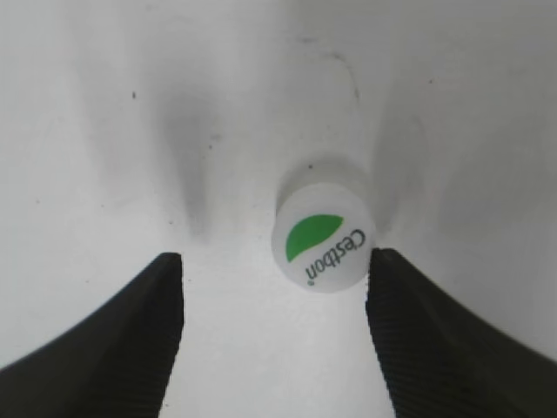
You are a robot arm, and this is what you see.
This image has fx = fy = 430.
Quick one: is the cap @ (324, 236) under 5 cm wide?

Yes

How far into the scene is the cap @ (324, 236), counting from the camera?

From the lens, the cap @ (324, 236) is about 11.7 cm away.

